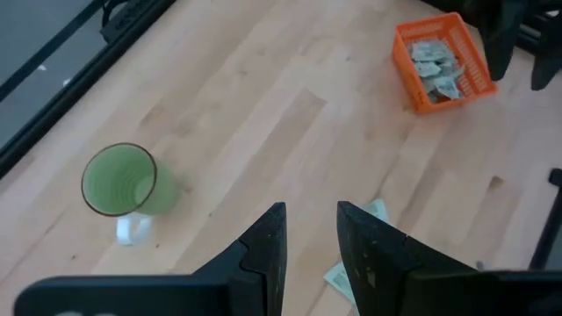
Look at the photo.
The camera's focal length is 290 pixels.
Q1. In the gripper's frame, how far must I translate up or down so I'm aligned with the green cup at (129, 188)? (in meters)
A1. Shift 0.116 m down.

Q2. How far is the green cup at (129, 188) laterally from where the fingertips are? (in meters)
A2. Around 0.227 m left.

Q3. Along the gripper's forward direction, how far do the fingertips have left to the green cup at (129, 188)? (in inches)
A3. Something like 10.4 in.

